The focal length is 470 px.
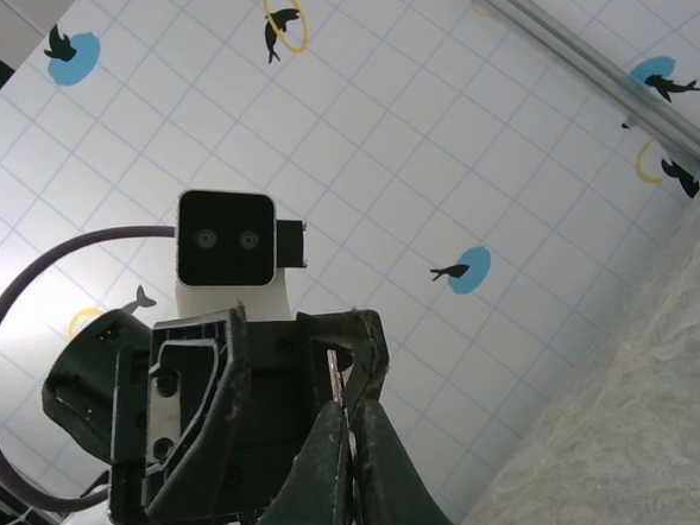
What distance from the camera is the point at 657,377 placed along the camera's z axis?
512 mm

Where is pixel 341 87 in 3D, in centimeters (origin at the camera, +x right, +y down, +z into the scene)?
(-1.3, -27.7, 73.0)

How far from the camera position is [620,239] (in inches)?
29.16

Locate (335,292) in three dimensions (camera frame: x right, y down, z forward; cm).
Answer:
(-2.2, 4.6, 71.6)

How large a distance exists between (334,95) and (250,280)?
594 mm

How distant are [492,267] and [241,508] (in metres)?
0.63

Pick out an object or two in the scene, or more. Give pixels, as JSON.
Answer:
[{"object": "key", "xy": [335, 377]}]

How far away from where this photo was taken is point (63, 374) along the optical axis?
0.23m

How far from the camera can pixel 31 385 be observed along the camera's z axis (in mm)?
685

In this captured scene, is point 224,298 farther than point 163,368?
Yes

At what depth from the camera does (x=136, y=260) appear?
2.299ft

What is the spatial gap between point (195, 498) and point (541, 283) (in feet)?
2.27

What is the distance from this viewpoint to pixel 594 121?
749 mm

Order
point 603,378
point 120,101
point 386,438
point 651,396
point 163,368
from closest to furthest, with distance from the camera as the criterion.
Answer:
point 386,438, point 163,368, point 651,396, point 603,378, point 120,101

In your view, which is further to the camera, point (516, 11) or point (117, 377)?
point (516, 11)

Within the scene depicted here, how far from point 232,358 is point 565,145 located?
76.4 cm

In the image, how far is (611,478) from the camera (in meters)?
0.48

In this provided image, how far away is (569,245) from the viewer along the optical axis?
736 millimetres
